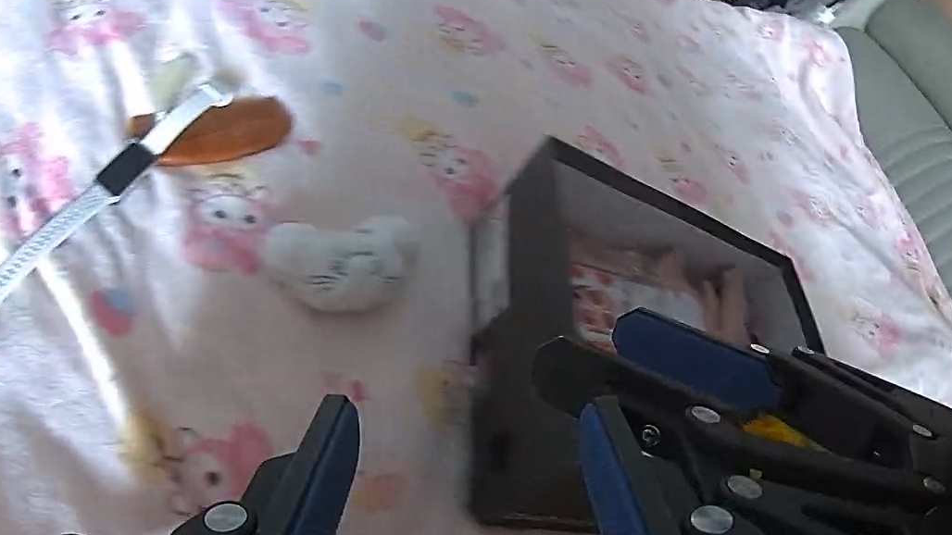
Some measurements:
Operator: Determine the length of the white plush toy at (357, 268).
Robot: 9.4 cm.
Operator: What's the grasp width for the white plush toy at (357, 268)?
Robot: 4.8 cm.
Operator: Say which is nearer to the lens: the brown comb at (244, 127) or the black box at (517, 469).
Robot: The black box.
